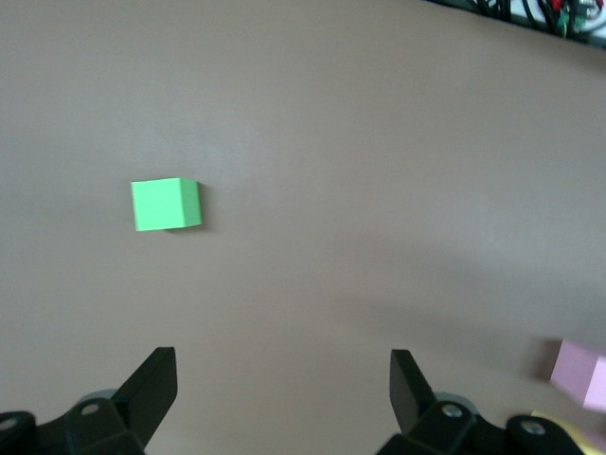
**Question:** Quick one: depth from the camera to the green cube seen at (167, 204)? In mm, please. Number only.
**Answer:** 445

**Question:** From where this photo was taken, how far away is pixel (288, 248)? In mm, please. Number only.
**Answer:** 504

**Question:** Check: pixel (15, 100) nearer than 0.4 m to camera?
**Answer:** No

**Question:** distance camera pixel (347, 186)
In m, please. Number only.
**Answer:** 0.494

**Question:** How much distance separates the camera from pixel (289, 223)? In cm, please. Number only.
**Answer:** 50.1

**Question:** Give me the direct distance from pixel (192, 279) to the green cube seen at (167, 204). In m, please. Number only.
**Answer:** 0.121

